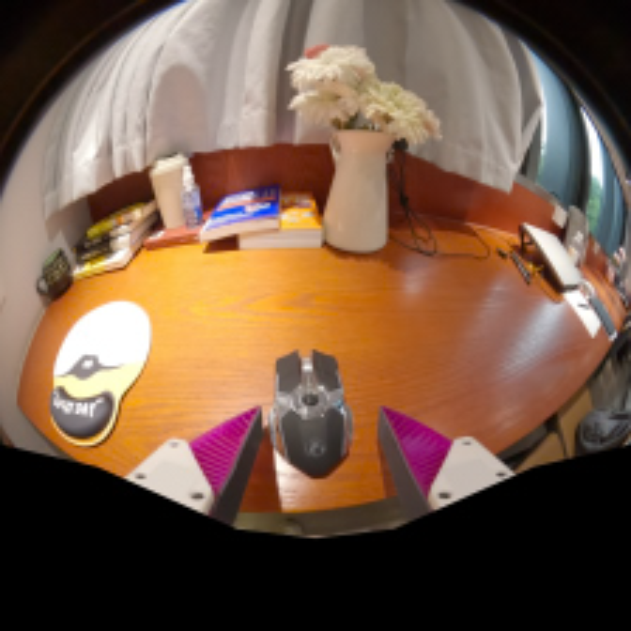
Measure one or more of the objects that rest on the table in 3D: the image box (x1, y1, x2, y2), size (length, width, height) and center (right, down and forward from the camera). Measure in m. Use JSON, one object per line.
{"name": "black computer mouse", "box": [270, 349, 352, 479], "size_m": [0.113, 0.065, 0.038], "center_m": [-0.004, 0.084, 0.202]}

